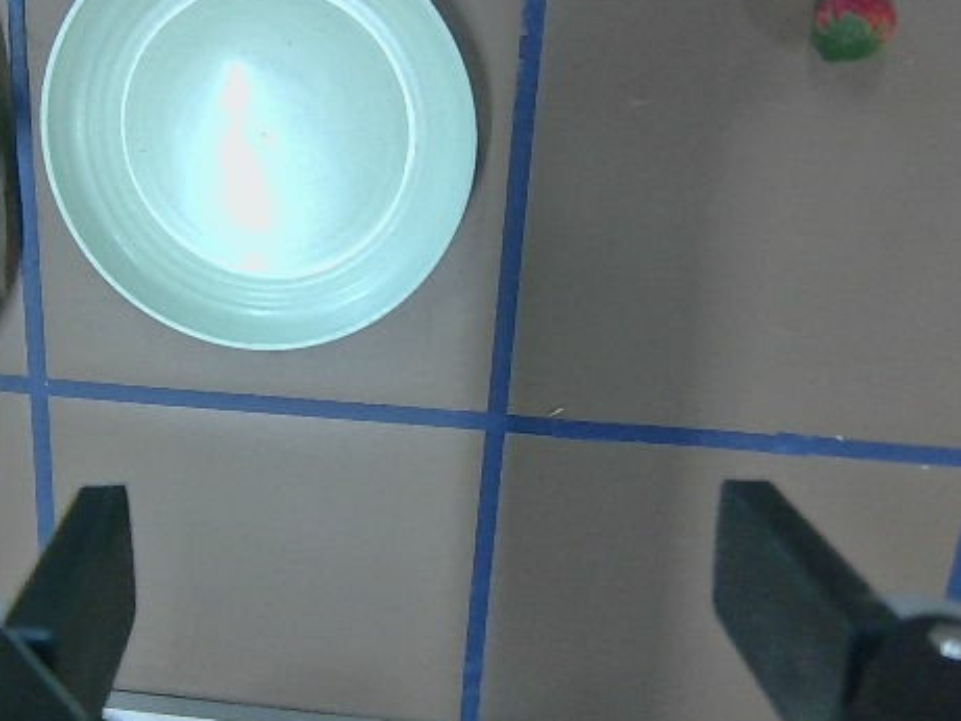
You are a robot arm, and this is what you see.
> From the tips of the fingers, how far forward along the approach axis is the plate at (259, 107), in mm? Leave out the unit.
304
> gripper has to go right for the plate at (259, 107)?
No.
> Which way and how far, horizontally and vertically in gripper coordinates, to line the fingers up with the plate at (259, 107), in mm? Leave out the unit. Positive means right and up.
[-61, 50]
